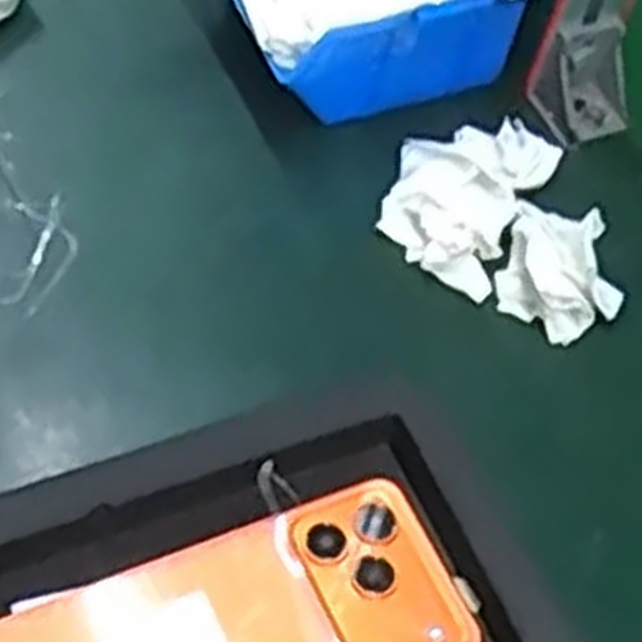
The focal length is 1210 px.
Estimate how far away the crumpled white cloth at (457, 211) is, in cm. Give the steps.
Opposite edges: (519, 119), (436, 280)
Physical size ≈ 8.1 cm
Size in pixels = √((519 - 436)² + (280 - 119)²) = 181 px
Distance = focal length × physical size / size in pixels = 1210 × 8.1 / 181 = 54.1 cm
